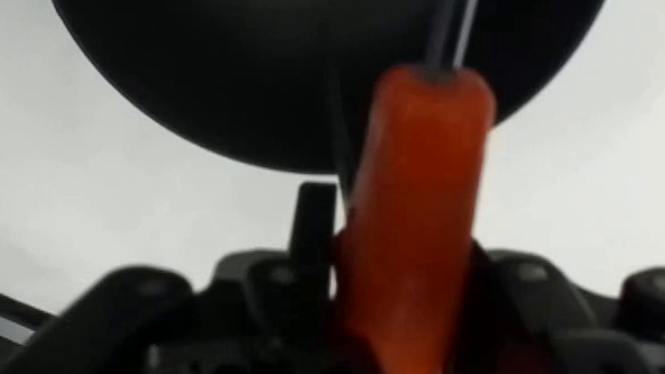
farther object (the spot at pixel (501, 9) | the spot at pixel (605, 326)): the spot at pixel (501, 9)
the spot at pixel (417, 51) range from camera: 35.2 cm
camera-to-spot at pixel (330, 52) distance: 36.6 cm
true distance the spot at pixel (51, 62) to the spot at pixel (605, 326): 34.3 cm
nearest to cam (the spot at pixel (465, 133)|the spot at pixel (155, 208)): the spot at pixel (465, 133)
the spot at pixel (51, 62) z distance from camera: 40.5 cm
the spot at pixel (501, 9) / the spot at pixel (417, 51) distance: 4.3 cm
